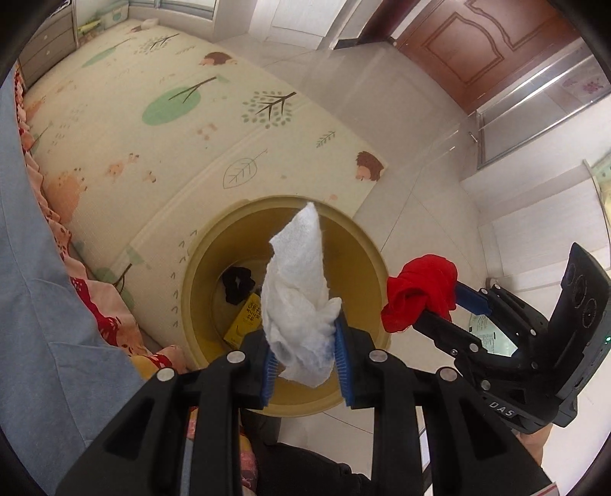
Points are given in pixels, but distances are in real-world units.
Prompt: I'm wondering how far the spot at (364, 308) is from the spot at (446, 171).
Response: Best guess: 97.2 cm.

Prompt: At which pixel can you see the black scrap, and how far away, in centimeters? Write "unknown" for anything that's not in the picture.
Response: (237, 283), 49.3 cm

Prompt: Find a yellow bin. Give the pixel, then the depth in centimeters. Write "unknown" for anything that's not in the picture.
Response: (366, 248), 33.7 cm

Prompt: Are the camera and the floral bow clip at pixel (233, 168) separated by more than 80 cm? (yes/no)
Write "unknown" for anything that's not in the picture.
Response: unknown

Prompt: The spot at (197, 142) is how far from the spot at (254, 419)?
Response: Straight line: 66.7 cm.

